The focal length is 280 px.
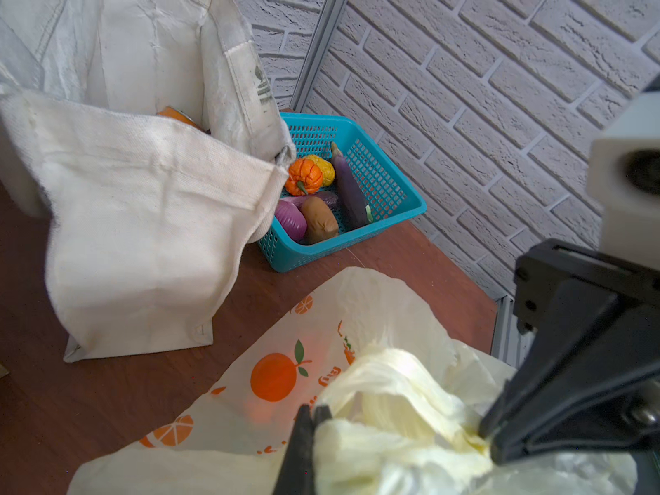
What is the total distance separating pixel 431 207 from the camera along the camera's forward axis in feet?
2.408

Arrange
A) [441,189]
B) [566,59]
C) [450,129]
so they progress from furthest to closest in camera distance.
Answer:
[441,189] → [450,129] → [566,59]

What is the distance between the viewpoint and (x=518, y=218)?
641mm

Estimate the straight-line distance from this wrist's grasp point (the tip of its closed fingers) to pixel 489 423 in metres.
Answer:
0.071

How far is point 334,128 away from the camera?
604 mm

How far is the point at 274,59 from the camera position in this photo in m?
0.640

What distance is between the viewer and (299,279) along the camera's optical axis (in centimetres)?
44.0

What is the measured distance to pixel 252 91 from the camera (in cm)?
25.1

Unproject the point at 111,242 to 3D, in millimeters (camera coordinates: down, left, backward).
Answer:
(-3, 144, -175)

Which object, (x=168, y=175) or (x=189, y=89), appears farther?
(x=189, y=89)

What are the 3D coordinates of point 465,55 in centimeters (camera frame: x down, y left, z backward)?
(-35.2, -26.6, -57.8)

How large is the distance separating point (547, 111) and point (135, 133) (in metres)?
0.671

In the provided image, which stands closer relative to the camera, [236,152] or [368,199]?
[236,152]

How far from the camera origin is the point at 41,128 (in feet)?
0.374

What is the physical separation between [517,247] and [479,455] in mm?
677

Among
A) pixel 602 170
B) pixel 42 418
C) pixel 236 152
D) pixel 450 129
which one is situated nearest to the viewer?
pixel 602 170

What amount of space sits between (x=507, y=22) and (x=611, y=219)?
57.5cm

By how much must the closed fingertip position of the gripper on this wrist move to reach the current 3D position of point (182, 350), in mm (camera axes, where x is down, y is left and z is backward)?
(56, 162, -211)

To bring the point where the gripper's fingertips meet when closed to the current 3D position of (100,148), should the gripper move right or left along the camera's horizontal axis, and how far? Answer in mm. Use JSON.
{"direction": "left", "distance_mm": 108}

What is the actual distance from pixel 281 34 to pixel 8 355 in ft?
2.201

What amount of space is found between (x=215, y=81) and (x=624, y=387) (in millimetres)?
343

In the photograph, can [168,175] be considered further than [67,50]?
No

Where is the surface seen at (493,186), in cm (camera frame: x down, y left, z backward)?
(-12.5, -36.0, -64.2)

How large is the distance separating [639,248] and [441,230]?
639 millimetres

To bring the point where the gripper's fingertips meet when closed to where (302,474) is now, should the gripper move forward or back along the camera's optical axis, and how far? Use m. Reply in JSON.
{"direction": "back", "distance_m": 0.029}

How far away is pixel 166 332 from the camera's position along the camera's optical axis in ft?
0.942

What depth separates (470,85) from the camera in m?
0.593
